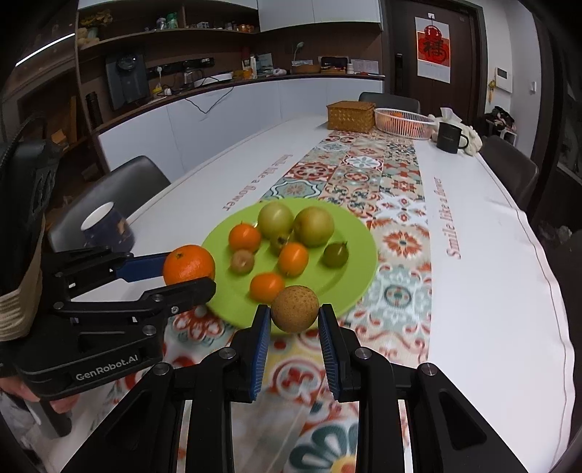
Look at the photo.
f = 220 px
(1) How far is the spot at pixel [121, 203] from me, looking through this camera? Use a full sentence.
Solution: From the viewpoint of this photo, the spot at pixel [121, 203] is 42.2cm away.
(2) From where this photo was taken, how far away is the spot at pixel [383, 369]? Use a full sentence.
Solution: The range from the camera to the spot at pixel [383, 369] is 6.2cm.
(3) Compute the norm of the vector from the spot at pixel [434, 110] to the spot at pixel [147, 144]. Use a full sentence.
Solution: In the real scene, the spot at pixel [434, 110] and the spot at pixel [147, 144] are separated by 228.7cm, point to point.
